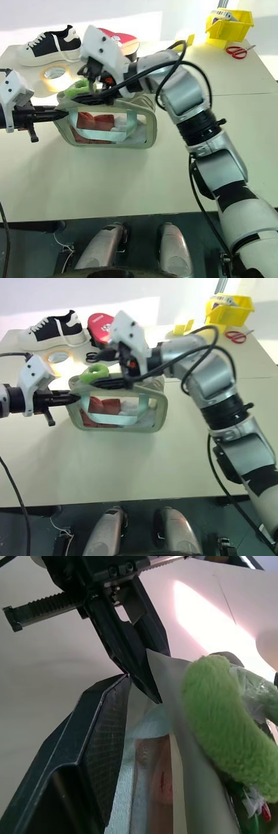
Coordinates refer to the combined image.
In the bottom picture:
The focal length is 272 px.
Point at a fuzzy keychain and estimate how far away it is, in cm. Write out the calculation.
Position in the image: (233, 730)
Endpoints: (215, 653), (262, 798)
Span in the image = sqrt((262 - 215)**2 + (798 - 653)**2) = 152 px
Real span ~ 5.7 cm
Depth = focal length * real span / span in the image = 272 * 5.7 / 152 = 10.2 cm
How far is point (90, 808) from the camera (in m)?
0.063
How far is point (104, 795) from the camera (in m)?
0.067
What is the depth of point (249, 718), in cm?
10.0
